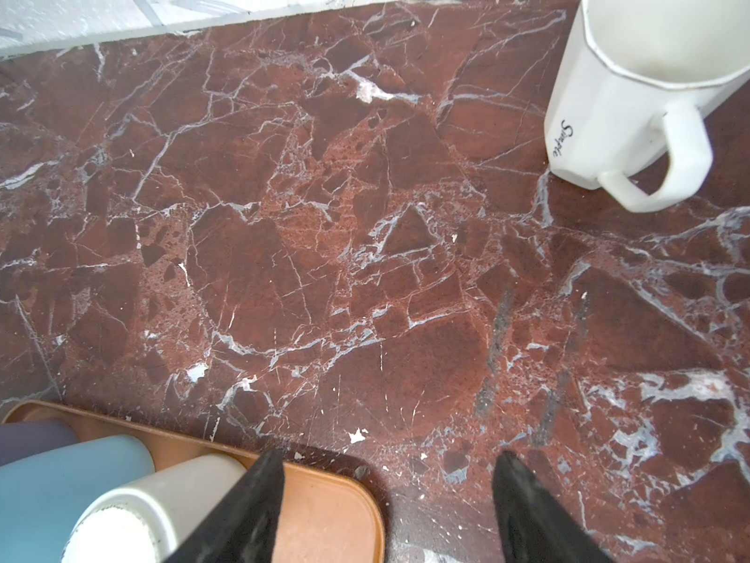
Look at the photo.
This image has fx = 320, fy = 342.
To nudge the white mug located at (656, 59) with the gripper, which way should the gripper head, right or left, from the camera's view?
Answer: Right
The handle located at (681, 124) would fall on which page of a book spread, left or right, if the image is printed mirrored?
Answer: Left
